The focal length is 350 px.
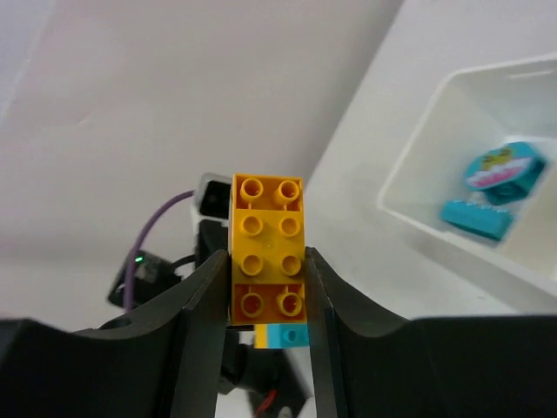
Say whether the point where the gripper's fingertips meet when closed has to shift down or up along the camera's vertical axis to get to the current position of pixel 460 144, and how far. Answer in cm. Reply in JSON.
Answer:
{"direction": "up", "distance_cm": 8.3}

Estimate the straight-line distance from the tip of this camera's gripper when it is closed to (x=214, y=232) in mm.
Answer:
183

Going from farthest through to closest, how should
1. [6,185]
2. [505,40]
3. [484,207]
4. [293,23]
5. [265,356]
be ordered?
1. [293,23]
2. [6,185]
3. [265,356]
4. [505,40]
5. [484,207]

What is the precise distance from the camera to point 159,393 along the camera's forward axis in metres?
0.063

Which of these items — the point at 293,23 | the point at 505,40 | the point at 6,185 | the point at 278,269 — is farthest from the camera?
the point at 293,23

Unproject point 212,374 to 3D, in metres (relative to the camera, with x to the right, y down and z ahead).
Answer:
(-0.020, 0.049, 0.103)

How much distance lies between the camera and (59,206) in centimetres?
64.8

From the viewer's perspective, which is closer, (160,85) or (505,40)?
(505,40)

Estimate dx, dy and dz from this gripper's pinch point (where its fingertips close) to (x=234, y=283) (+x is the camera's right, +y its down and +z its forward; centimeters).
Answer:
(-1.3, 1.0, -1.1)

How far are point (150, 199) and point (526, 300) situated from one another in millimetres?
639

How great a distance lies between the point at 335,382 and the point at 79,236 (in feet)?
2.401

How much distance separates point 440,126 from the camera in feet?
1.046

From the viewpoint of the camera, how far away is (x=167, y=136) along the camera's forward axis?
2.229 ft

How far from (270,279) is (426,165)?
9.63 inches

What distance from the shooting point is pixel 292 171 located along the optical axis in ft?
2.551

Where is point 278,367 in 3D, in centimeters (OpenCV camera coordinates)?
(-0.3, 22.9, 50.4)

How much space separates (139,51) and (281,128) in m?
0.309

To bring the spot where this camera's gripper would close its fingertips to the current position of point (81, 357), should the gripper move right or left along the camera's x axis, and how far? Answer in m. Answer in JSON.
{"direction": "left", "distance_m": 0.020}

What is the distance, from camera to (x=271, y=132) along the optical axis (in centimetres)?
74.1

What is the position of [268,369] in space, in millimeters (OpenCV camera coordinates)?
(-17, 228, 494)

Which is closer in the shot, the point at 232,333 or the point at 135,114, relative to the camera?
the point at 232,333

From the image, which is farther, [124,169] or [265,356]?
[124,169]

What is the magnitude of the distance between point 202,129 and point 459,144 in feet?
1.660

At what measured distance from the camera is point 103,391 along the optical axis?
48 millimetres

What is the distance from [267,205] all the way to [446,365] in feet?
0.414

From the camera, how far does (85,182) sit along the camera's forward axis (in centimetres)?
65.3

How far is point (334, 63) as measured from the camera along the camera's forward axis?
740 mm
